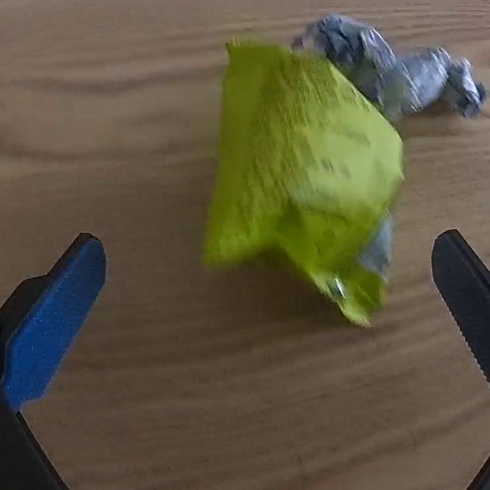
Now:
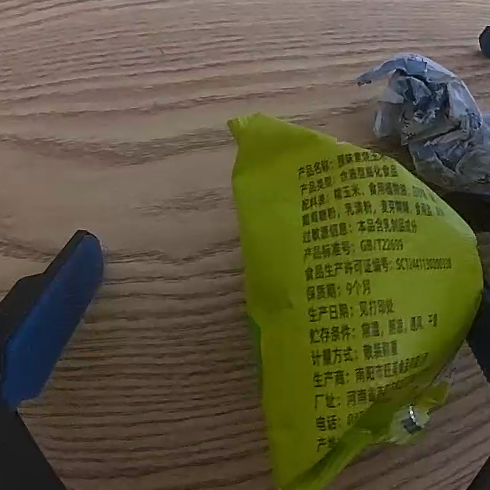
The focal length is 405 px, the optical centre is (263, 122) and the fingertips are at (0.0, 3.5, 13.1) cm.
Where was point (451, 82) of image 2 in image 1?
[364, 31]
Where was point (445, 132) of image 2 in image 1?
[365, 72]
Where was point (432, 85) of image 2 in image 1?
[347, 36]
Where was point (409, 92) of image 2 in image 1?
[330, 45]
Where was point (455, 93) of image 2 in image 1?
[368, 40]
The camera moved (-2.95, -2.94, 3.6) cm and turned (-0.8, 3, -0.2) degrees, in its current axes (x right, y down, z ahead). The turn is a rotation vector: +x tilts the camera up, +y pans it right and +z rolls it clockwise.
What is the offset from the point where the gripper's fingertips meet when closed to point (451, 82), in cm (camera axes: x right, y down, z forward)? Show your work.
Same point in image 1: (364, 31)
Lens distortion: too large to triangulate
Depth ≈ 12.8 cm
Right of the camera ≈ 6.5 cm
Down from the camera ≈ -1.4 cm
From the fingertips = (right, down, depth) - fingertips = (6.5, -1.4, 12.8) - (0.0, 3.5, 13.1) = (6.5, -4.9, -0.3) cm
Would closing now pinch that exact spot? no
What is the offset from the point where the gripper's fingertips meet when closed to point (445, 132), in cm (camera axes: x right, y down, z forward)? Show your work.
Same point in image 1: (365, 72)
Lens distortion: too large to triangulate
Depth ≈ 12.4 cm
Right of the camera ≈ 6.0 cm
Down from the camera ≈ 0.3 cm
From the fingertips = (right, down, depth) - fingertips = (6.0, 0.3, 12.4) - (0.0, 3.5, 13.1) = (6.0, -3.2, -0.7) cm
Would closing now pinch that exact spot? no
